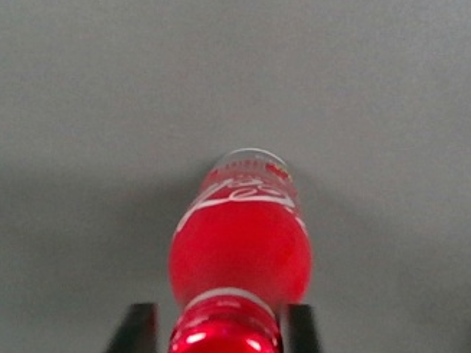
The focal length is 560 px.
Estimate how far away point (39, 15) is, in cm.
30.1
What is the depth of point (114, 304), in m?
0.322
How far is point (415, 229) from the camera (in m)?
0.316
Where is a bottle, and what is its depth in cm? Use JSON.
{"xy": [239, 258], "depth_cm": 17.3}
